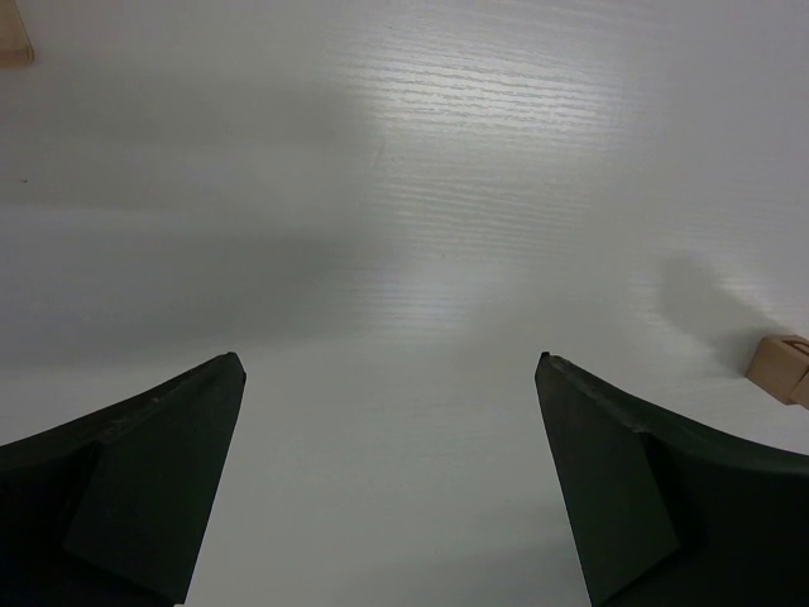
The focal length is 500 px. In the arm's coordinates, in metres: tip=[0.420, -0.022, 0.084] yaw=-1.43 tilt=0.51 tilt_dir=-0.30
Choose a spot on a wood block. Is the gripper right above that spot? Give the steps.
Wood block: pixel (779, 366)
Spot straight below the gripper: (352, 279)
Error right in the image ≈ 0.247 m
Error up in the image ≈ -0.074 m
Image right, in the arm's axes = (cos(yaw), sin(yaw)) = (cos(-1.43), sin(-1.43)) = (0.140, -0.990)
Image up, in the arm's axes = (-sin(yaw), cos(yaw)) = (0.990, 0.140)
Move = error right × image right + error up × image up = 0.247 × (0.140, -0.990) + (-0.074) × (0.990, 0.140) = (-0.039, -0.255) m
Goal = tip + move = (0.420, -0.022) + (-0.039, -0.255) = (0.381, -0.277) m
Distance to move = √((-0.039)² + (-0.255)²) = 0.258 m
Lined up (within 0.02 m)? 0.258 ≥ 0.02, so no
